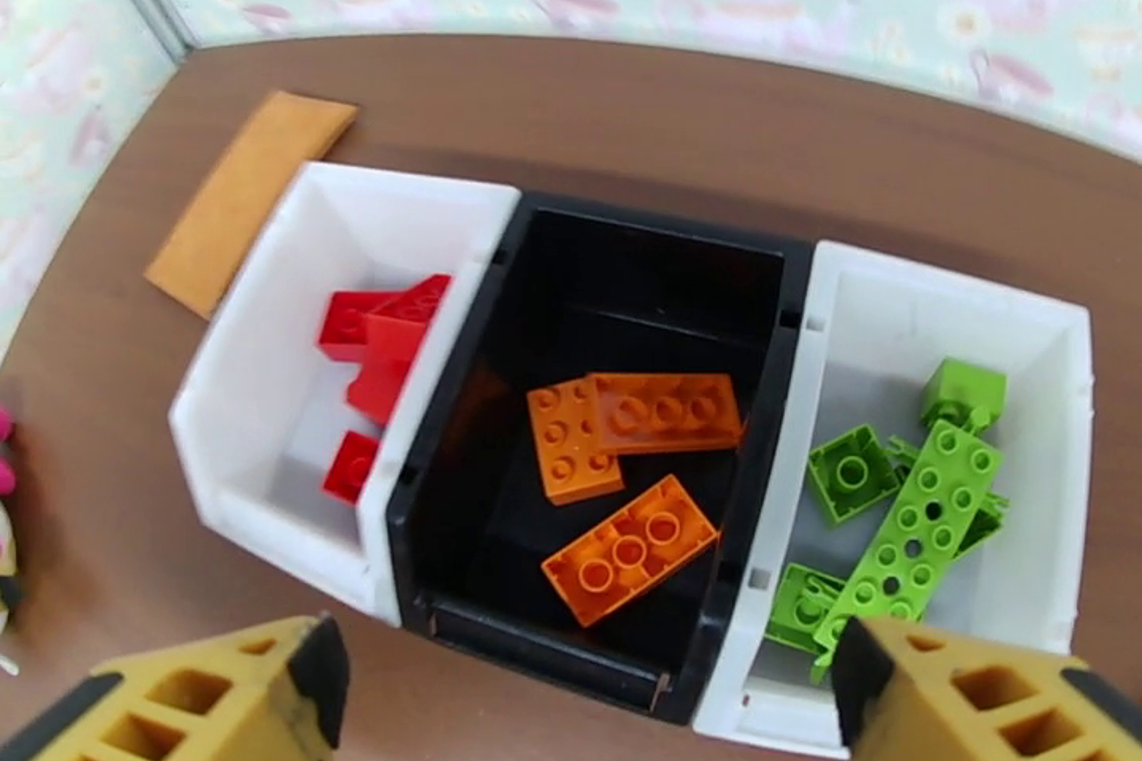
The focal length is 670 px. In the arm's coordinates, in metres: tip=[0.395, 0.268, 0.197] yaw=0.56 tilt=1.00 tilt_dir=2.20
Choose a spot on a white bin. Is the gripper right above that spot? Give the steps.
White bin: at (261, 415)
Where the gripper would land: (659, 669)
Error right in the image ≈ -0.189 m
Error up in the image ≈ 0.108 m
Image right, in the arm's axes = (cos(yaw), sin(yaw)) = (cos(0.56), sin(0.56)) = (0.847, 0.531)
Image up, in the arm's axes = (-sin(yaw), cos(yaw)) = (-0.531, 0.847)
Move = error right * image right + error up * image up = -0.189 * (0.847, 0.531) + 0.108 * (-0.531, 0.847) = (-0.217, -0.009) m
Goal = tip + move = (0.395, 0.268) + (-0.217, -0.009) = (0.178, 0.259) m
Length of the move = sqrt((-0.217)^2 + (-0.009)^2) = 0.217 m
Lined up (within 0.02 m)? 0.217 >= 0.02, so no
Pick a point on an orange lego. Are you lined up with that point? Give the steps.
Orange lego: at (658, 531)
Where the gripper would land: (659, 669)
Error right in the image ≈ 0.000 m
Error up in the image ≈ 0.057 m
Image right, in the arm's axes = (cos(yaw), sin(yaw)) = (cos(0.56), sin(0.56)) = (0.847, 0.531)
Image up, in the arm's axes = (-sin(yaw), cos(yaw)) = (-0.531, 0.847)
Move = error right * image right + error up * image up = 0.000 * (0.847, 0.531) + 0.057 * (-0.531, 0.847) = (-0.030, 0.048) m
Goal = tip + move = (0.395, 0.268) + (-0.030, 0.048) = (0.365, 0.316) m
Length of the move = sqrt((-0.030)^2 + 0.048^2) = 0.057 m
Lined up (within 0.02 m)? 0.057 >= 0.02, so no
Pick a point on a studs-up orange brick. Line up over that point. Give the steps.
Studs-up orange brick: at (578, 471)
Where the gripper would land: (659, 669)
Error right in the image ≈ -0.032 m
Error up in the image ≈ 0.083 m
Image right, in the arm's axes = (cos(yaw), sin(yaw)) = (cos(0.56), sin(0.56)) = (0.847, 0.531)
Image up, in the arm's axes = (-sin(yaw), cos(yaw)) = (-0.531, 0.847)
Move = error right * image right + error up * image up = -0.032 * (0.847, 0.531) + 0.083 * (-0.531, 0.847) = (-0.071, 0.053) m
Goal = tip + move = (0.395, 0.268) + (-0.071, 0.053) = (0.324, 0.321) m
Length of the move = sqrt((-0.071)^2 + 0.053^2) = 0.089 m
Lined up to begin with (within 0.02 m)? 0.089 >= 0.02, so no
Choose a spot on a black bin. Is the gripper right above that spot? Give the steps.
Black bin: at (596, 286)
Where the gripper would land: (659, 669)
Error right in the image ≈ -0.024 m
Error up in the image ≈ 0.165 m
Image right, in the arm's axes = (cos(yaw), sin(yaw)) = (cos(0.56), sin(0.56)) = (0.847, 0.531)
Image up, in the arm's axes = (-sin(yaw), cos(yaw)) = (-0.531, 0.847)
Move = error right * image right + error up * image up = -0.024 * (0.847, 0.531) + 0.165 * (-0.531, 0.847) = (-0.108, 0.127) m
Goal = tip + move = (0.395, 0.268) + (-0.108, 0.127) = (0.287, 0.395) m
Length of the move = sqrt((-0.108)^2 + 0.127^2) = 0.167 m
Lined up (within 0.02 m)? 0.167 >= 0.02, so no
